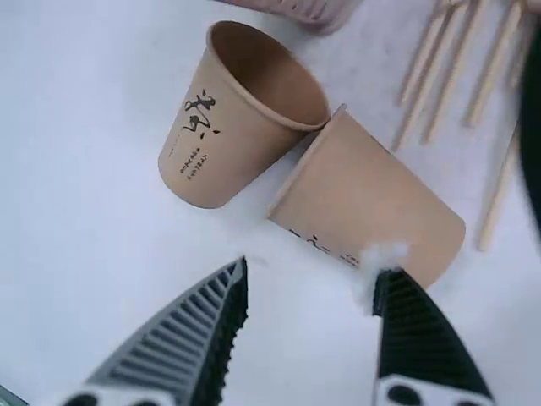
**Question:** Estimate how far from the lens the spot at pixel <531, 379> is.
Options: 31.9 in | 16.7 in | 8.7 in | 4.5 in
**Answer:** 8.7 in

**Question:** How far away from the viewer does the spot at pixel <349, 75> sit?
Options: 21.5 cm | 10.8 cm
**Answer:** 21.5 cm

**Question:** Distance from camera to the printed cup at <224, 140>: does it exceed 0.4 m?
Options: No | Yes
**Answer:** No

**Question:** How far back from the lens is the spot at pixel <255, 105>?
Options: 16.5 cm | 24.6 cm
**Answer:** 16.5 cm

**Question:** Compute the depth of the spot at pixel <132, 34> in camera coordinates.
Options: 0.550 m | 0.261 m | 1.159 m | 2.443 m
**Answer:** 0.261 m

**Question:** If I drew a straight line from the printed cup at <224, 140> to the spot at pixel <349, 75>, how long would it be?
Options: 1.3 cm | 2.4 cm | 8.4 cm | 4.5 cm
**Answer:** 8.4 cm

